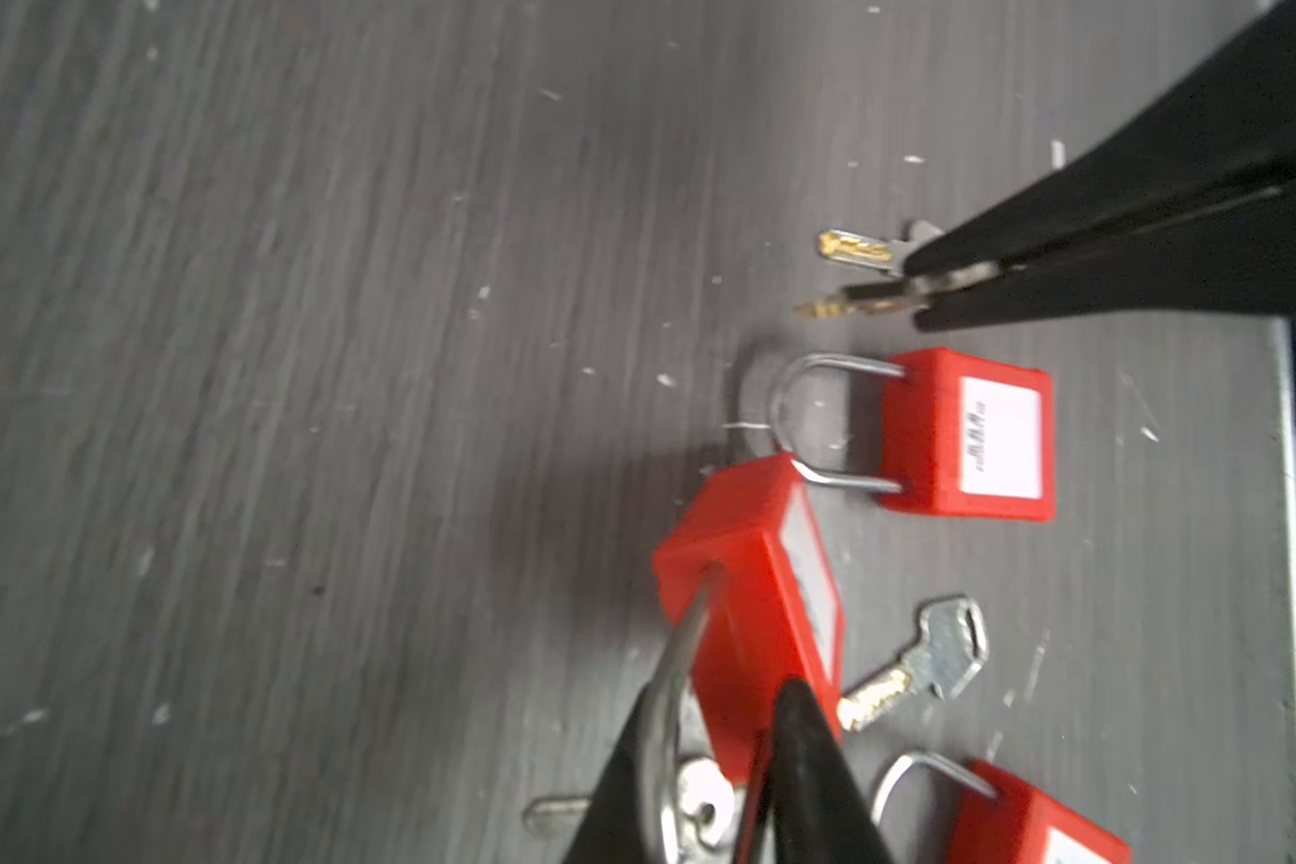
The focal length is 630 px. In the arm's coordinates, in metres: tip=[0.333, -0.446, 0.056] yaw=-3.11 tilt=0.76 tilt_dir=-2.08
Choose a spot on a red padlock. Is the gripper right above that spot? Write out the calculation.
Red padlock: pixel (964, 412)
Where the gripper would land: (717, 724)
Offset right in the picture ≈ 0.080 m
Offset up in the picture ≈ 0.049 m
Picture right, in the arm's axes = (cos(yaw), sin(yaw)) = (cos(-3.11), sin(-3.11)) = (-1.000, -0.032)
Picture up, in the arm's axes = (-sin(yaw), cos(yaw)) = (0.032, -1.000)
Move = offset right × picture right + offset up × picture up = 0.080 × (-1.000, -0.032) + 0.049 × (0.032, -1.000) = (-0.078, -0.052) m
Target = tip + move = (0.333, -0.446) + (-0.078, -0.052) = (0.255, -0.498) m
Distance to move = √((-0.078)² + (-0.052)²) = 0.094 m
Lined up (within 0.02 m)? 0.094 ≥ 0.02, so no
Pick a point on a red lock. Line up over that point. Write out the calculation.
Red lock: pixel (744, 536)
Where the gripper would land: (717, 724)
Offset right in the picture ≈ 0.002 m
Offset up in the picture ≈ 0.026 m
Picture right, in the arm's axes = (cos(yaw), sin(yaw)) = (cos(-3.11), sin(-3.11)) = (-1.000, -0.032)
Picture up, in the arm's axes = (-sin(yaw), cos(yaw)) = (0.032, -1.000)
Move = offset right × picture right + offset up × picture up = 0.002 × (-1.000, -0.032) + 0.026 × (0.032, -1.000) = (-0.001, -0.026) m
Target = tip + move = (0.333, -0.446) + (-0.001, -0.026) = (0.332, -0.472) m
Distance to move = √((-0.001)² + (-0.026)²) = 0.026 m
Lined up already (within 0.02 m)? 0.026 ≥ 0.02, so no
